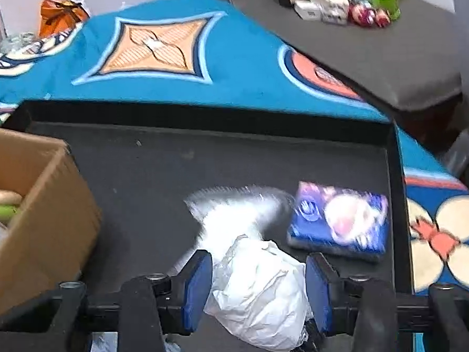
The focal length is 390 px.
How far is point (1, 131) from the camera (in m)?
0.236
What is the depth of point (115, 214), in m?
0.305
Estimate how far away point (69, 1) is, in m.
1.159
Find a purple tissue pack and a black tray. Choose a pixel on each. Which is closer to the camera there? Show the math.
Purple tissue pack: at (333, 220), depth ≈ 27.2 cm
Black tray: at (141, 156), depth ≈ 35.0 cm
Compare the depths: 27.2 < 35.0
Closer to the camera: purple tissue pack
